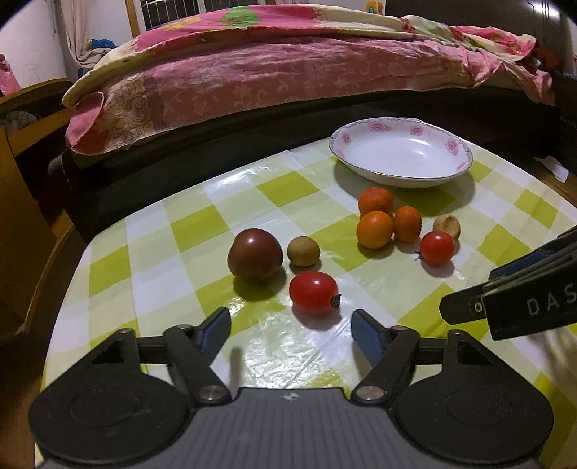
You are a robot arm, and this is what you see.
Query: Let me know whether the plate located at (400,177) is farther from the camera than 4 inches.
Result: Yes.
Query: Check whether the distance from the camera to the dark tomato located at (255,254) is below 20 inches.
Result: Yes.
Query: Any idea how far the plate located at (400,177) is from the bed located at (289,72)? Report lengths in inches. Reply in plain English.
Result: 9 inches
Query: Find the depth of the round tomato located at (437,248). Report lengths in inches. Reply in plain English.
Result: I'd say 7 inches.
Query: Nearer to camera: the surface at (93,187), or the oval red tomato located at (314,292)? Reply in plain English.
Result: The oval red tomato located at (314,292) is closest.
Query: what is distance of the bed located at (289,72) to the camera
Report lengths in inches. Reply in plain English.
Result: Roughly 13 inches from the viewpoint.
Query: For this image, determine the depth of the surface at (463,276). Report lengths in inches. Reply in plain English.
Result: Its depth is about 7 inches.
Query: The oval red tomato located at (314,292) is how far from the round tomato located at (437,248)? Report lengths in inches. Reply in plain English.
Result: Looks like 4 inches.
